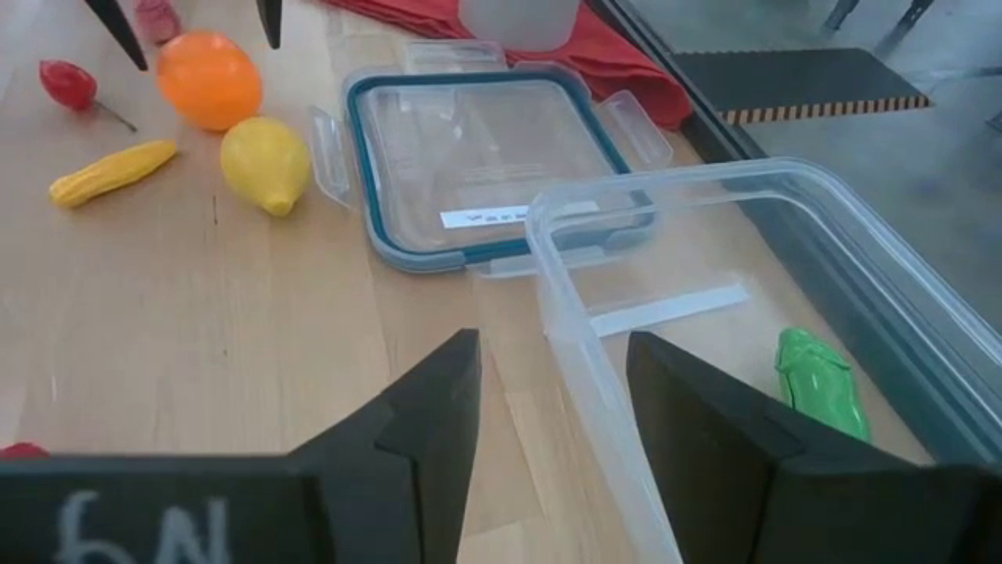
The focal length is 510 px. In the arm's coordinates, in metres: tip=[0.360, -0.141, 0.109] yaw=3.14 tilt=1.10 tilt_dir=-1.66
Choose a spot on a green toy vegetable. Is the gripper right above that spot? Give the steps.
Green toy vegetable: pixel (818, 381)
Where the gripper would land: (479, 527)
Offset right in the picture ≈ 0.145 m
Offset up in the picture ≈ 0.056 m
Picture right, in the arm's axes = (cos(yaw), sin(yaw)) = (cos(3.14), sin(3.14)) = (-1.000, 0.002)
Picture up, in the arm's axes = (-sin(yaw), cos(yaw)) = (-0.002, -1.000)
Move = offset right * picture right + offset up * picture up = 0.145 * (-1.000, 0.002) + 0.056 * (-0.002, -1.000) = (-0.145, -0.056) m
Goal = tip + move = (0.360, -0.141) + (-0.145, -0.056) = (0.215, -0.197) m
Distance to move = sqrt((-0.145)^2 + (-0.056)^2) = 0.155 m
Lined up (within 0.02 m)? 0.155 >= 0.02, so no
